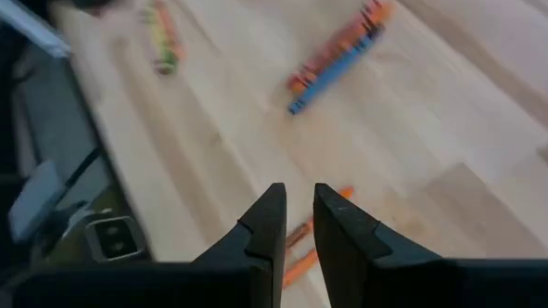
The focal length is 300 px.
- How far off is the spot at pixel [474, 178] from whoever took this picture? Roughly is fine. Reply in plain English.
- In this image, the depth of the spot at pixel [474, 178] is roughly 18 cm.
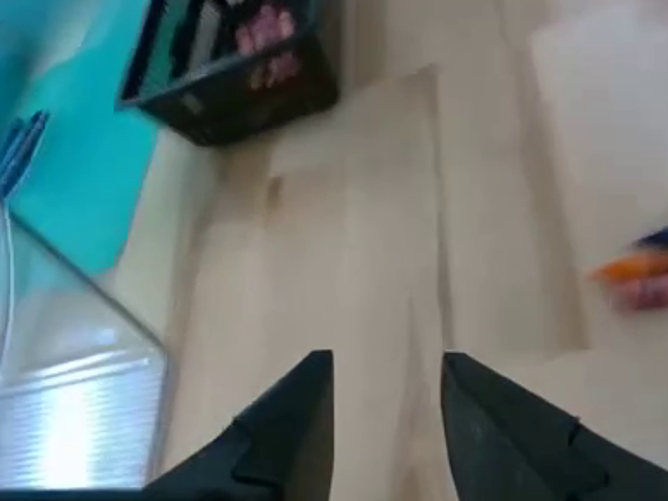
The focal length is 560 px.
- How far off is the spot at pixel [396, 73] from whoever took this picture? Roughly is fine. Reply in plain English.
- In this image, the depth of the spot at pixel [396, 73] is roughly 28 cm.
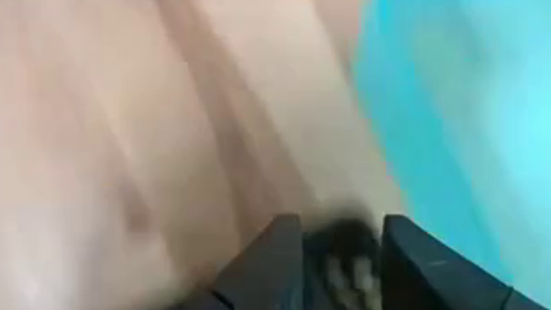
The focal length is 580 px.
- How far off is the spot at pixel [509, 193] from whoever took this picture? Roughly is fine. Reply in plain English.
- In this image, the depth of the spot at pixel [509, 193] is roughly 22 cm.
